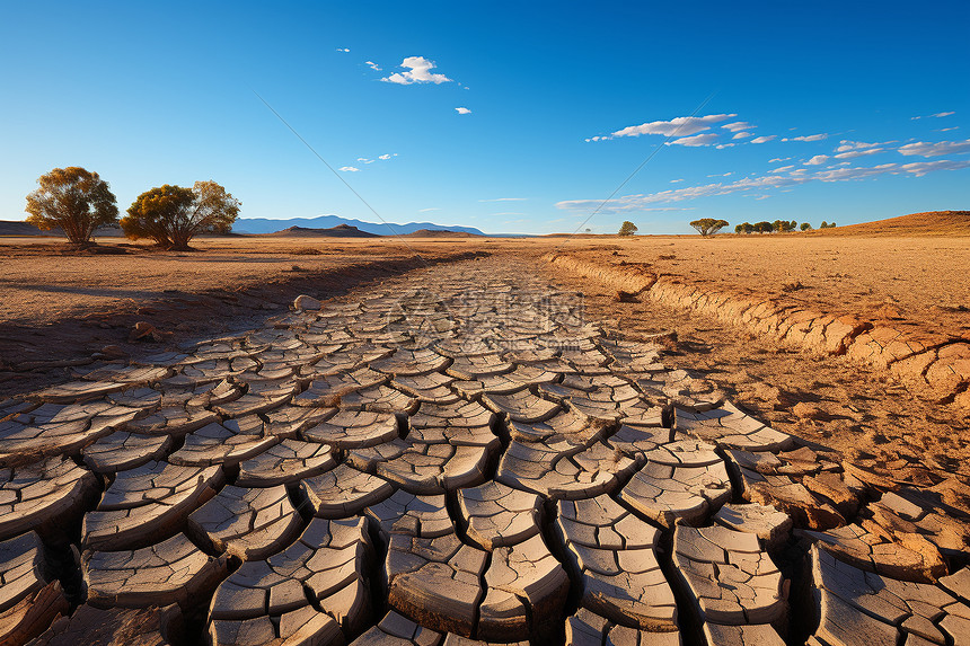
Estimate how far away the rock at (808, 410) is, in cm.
280.9
